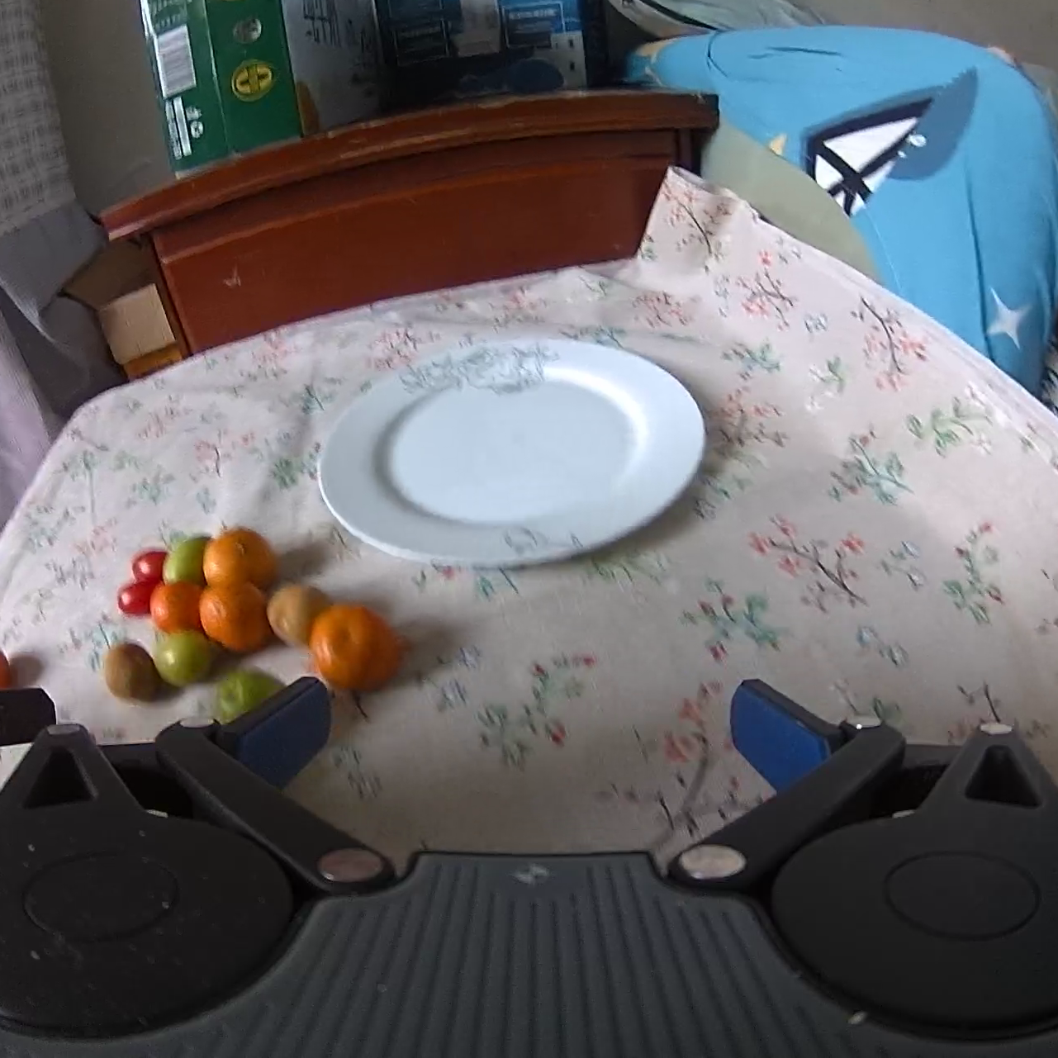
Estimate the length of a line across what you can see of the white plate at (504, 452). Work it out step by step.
Physical size ≈ 19.9 cm
Edges: (320, 469), (704, 438)
Apparent size = √((704 − 320)² + (469 − 438)²) = 385 px
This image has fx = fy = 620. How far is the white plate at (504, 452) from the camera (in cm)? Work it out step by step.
Depth = focal length × physical size ÷ apparent size = 620 × 19.9 ÷ 385 = 32.0 cm
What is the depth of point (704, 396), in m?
0.354
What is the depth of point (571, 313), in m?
0.445
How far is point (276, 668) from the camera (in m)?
0.238
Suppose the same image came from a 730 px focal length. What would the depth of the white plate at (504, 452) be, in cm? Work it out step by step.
Depth = focal length × physical size ÷ apparent size = 730 × 19.9 ÷ 385 = 37.7 cm
